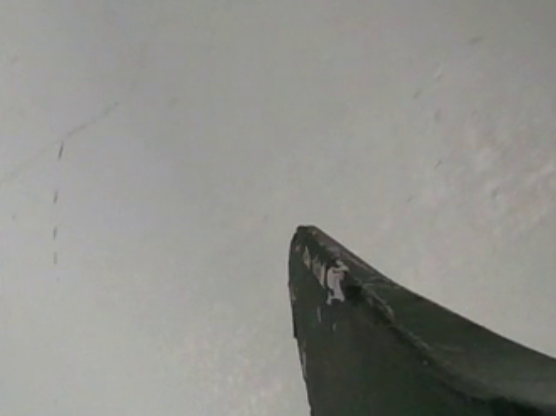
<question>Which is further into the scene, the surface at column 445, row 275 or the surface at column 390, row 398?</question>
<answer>the surface at column 445, row 275</answer>
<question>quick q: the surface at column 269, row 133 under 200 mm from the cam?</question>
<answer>no</answer>
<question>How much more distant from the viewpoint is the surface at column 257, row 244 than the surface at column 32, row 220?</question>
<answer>57 mm</answer>
